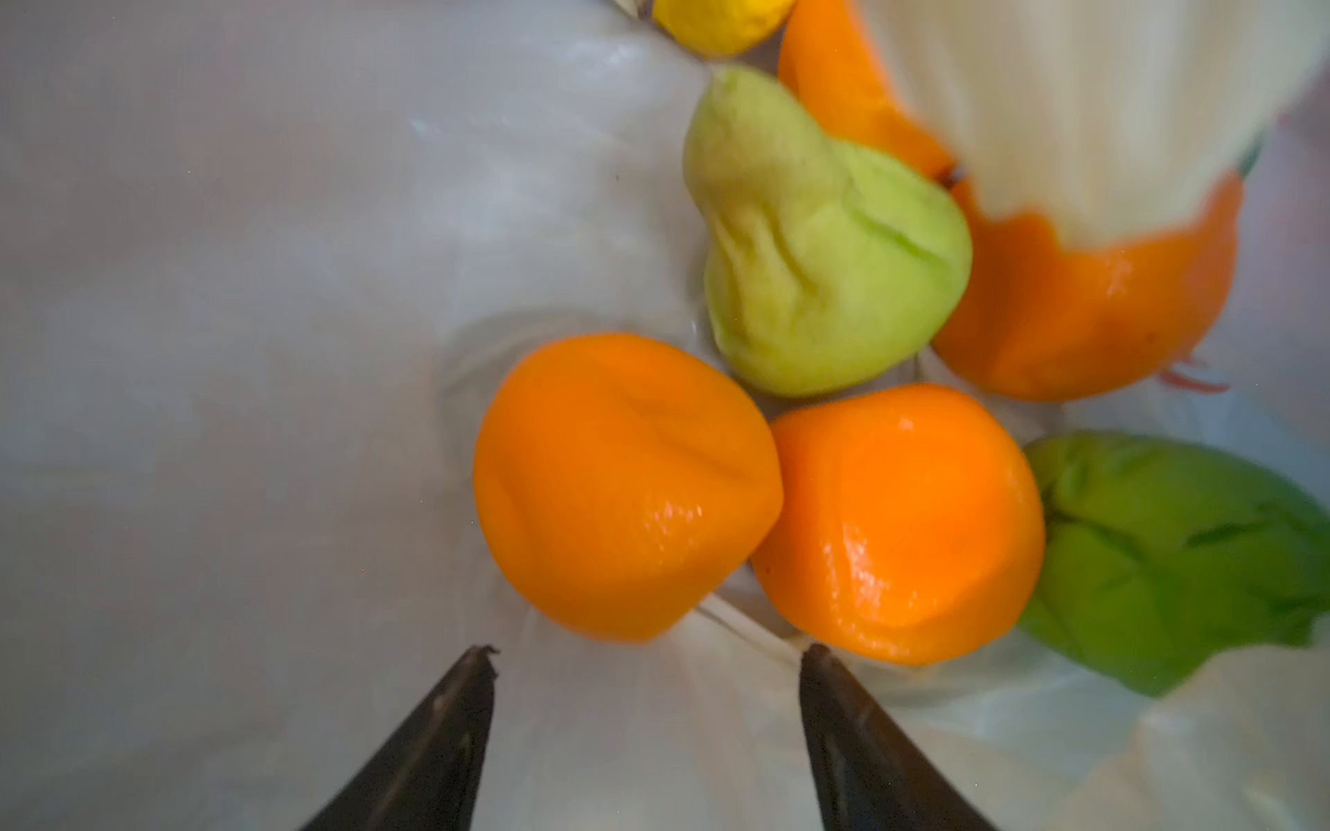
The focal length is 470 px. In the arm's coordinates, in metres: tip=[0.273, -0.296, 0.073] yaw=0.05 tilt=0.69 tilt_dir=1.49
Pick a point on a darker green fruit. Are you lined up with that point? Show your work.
Darker green fruit: pixel (1180, 555)
Where the gripper would land if lowered vertically: (638, 656)
Error right in the image ~ 0.122 m
Error up in the image ~ 0.020 m
Image right, in the arm's axes = (cos(yaw), sin(yaw)) = (cos(0.05), sin(0.05)) = (0.999, 0.050)
Image up, in the arm's axes = (-sin(yaw), cos(yaw)) = (-0.050, 0.999)
Move = error right * image right + error up * image up = 0.122 * (0.999, 0.050) + 0.020 * (-0.050, 0.999) = (0.121, 0.026) m
New position = tip + move = (0.273, -0.296) + (0.121, 0.026) = (0.394, -0.270) m
Length of the move = sqrt(0.121**2 + 0.026**2) = 0.124 m
Lined up (within 0.02 m)? 0.124 >= 0.02, so no
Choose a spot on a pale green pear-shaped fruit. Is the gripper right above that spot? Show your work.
Pale green pear-shaped fruit: pixel (812, 244)
Where the gripper would land if lowered vertically: (638, 656)
Error right in the image ~ 0.042 m
Error up in the image ~ 0.090 m
Image right, in the arm's axes = (cos(yaw), sin(yaw)) = (cos(0.05), sin(0.05)) = (0.999, 0.050)
Image up, in the arm's axes = (-sin(yaw), cos(yaw)) = (-0.050, 0.999)
Move = error right * image right + error up * image up = 0.042 * (0.999, 0.050) + 0.090 * (-0.050, 0.999) = (0.037, 0.092) m
New position = tip + move = (0.273, -0.296) + (0.037, 0.092) = (0.310, -0.204) m
Length of the move = sqrt(0.037**2 + 0.092**2) = 0.099 m
Lined up (within 0.02 m)? 0.099 >= 0.02, so no
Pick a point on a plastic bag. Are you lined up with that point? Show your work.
Plastic bag: pixel (215, 361)
Where the gripper would land if lowered vertically: (638, 656)
Error right in the image ~ -0.136 m
Error up in the image ~ 0.077 m
Image right, in the arm's axes = (cos(yaw), sin(yaw)) = (cos(0.05), sin(0.05)) = (0.999, 0.050)
Image up, in the arm's axes = (-sin(yaw), cos(yaw)) = (-0.050, 0.999)
Move = error right * image right + error up * image up = -0.136 * (0.999, 0.050) + 0.077 * (-0.050, 0.999) = (-0.140, 0.070) m
New position = tip + move = (0.273, -0.296) + (-0.140, 0.070) = (0.133, -0.226) m
Length of the move = sqrt((-0.140)**2 + 0.070**2) = 0.157 m
Lined up (within 0.02 m)? 0.157 >= 0.02, so no
